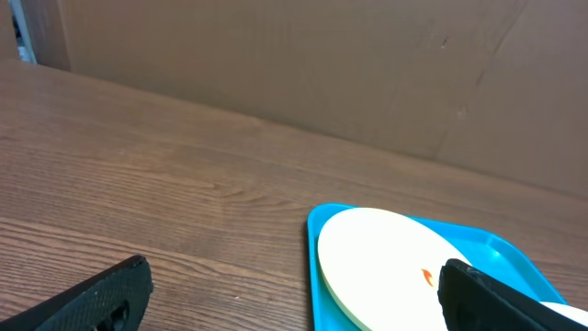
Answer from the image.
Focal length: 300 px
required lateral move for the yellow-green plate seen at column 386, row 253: right
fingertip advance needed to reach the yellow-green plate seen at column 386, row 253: 197 mm
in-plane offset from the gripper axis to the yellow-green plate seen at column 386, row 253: right: 107 mm and down: 172 mm
